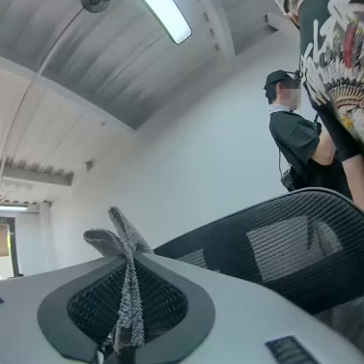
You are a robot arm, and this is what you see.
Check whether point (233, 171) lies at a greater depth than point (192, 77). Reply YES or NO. NO.
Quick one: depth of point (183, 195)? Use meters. Around 2.23 m.
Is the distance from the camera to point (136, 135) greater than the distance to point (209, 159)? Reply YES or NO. YES.
